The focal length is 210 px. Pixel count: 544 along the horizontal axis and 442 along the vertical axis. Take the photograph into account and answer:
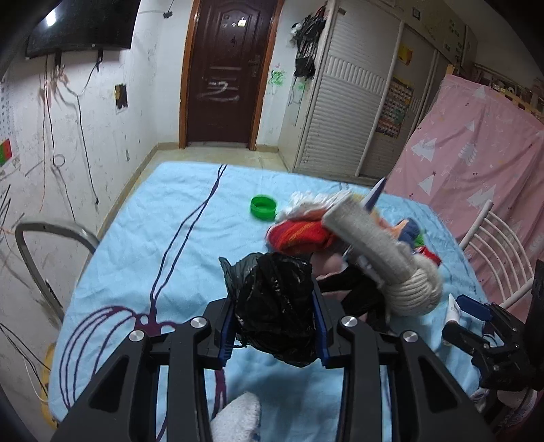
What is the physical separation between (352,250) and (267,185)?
169mm

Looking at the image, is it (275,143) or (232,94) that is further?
(275,143)

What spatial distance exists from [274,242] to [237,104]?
2303 mm

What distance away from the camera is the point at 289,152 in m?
2.01

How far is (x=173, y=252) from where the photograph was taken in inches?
7.38

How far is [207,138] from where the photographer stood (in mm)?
2190

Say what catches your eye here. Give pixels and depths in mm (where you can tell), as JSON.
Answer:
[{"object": "blue cloth", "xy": [190, 258], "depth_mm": 186}, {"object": "white chair", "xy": [500, 245]}, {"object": "crumpled black plastic bag", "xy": [275, 316], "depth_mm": 81}, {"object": "metal chair", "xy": [27, 251]}, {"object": "green bottle cap", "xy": [262, 206], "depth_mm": 267}]

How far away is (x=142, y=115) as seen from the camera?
4.703 feet

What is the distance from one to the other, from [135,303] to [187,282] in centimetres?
5.1

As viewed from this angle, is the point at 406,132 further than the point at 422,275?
Yes

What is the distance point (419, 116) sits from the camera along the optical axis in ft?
5.56

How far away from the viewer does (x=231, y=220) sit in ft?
0.78

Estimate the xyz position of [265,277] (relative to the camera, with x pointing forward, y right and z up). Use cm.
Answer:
(8.6, -0.3, -1.9)

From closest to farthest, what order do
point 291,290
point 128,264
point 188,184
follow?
point 291,290
point 128,264
point 188,184

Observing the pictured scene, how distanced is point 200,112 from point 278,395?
8.083 ft

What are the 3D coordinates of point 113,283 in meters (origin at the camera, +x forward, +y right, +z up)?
(0.144, -0.143, -0.047)

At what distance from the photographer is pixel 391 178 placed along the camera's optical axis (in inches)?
60.34

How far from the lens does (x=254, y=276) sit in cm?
8.4
